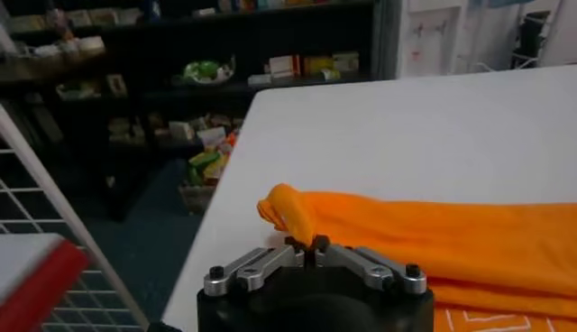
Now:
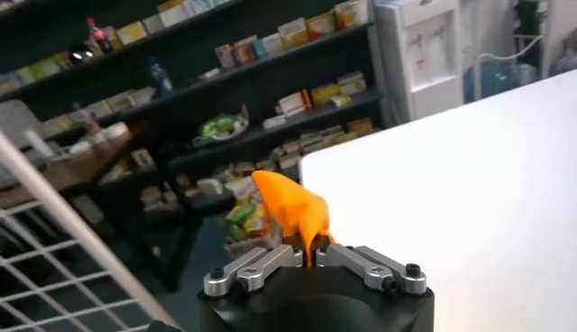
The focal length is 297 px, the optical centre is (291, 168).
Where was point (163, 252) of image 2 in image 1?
[117, 184]
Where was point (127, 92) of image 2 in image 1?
[113, 8]
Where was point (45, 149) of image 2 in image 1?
[9, 44]
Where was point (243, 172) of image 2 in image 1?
[218, 125]
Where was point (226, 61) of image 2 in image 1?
[224, 3]
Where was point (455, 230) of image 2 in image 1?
[374, 171]
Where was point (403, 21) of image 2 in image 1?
[409, 4]
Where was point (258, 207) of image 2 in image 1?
[221, 158]
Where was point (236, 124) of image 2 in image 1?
[220, 71]
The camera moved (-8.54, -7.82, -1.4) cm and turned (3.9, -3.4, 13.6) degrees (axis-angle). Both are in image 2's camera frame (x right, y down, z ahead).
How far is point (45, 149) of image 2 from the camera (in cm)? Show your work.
Match in image 1: (9, 44)
Lens distortion: small
With the camera's turn undone = (9, 44) rotated by (-3.9, 3.4, -13.6) degrees = (28, 135)
Shift in x = 28 - 45 = -17 px
Pixels from centre = 28 - 291 = -263 px
Depth = (focal length × move right - pixels from centre × move ahead) / shift = (297 × (-8.54) - (-263) × (-1.4)) / (-17) = (-2536.38 - 368.2) / (-17) = -2904.58 / (-17) = 170.9 cm
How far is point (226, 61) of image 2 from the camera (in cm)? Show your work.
Match in image 1: (224, 3)
Lens distortion: small
With the camera's turn undone = (224, 3) rotated by (-3.9, 3.4, -13.6) degrees = (211, 48)
Shift in x = 211 - 226 = -15 px
Pixels from centre = 211 - 291 = -80 px
Depth = (focal length × move right - pixels from centre × move ahead) / shift = (297 × (-8.54) - (-80) × (-1.4)) / (-15) = (-2536.38 - 112) / (-15) = -2648.38 / (-15) = 176.6 cm
